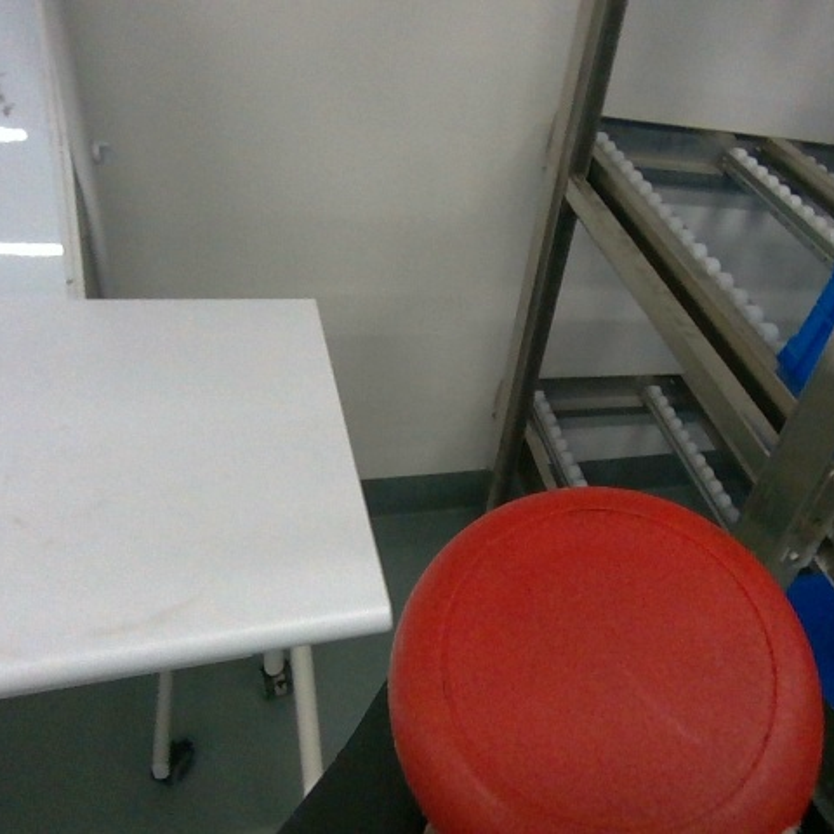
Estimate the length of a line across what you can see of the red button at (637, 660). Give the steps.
Actual span ≈ 3.9 cm
Edge pixels: (391, 660), (814, 660)
Apparent span = 814 - 391 = 423 px
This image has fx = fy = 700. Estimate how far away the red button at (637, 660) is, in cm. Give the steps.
Depth = focal length * actual span / apparent span = 700 * 3.9 / 423 = 6.5 cm
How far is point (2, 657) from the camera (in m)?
0.44
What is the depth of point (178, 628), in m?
0.47
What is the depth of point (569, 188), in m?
1.03
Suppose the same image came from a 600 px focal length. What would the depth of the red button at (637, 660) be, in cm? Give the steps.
Depth = focal length * actual span / apparent span = 600 * 3.9 / 423 = 5.5 cm
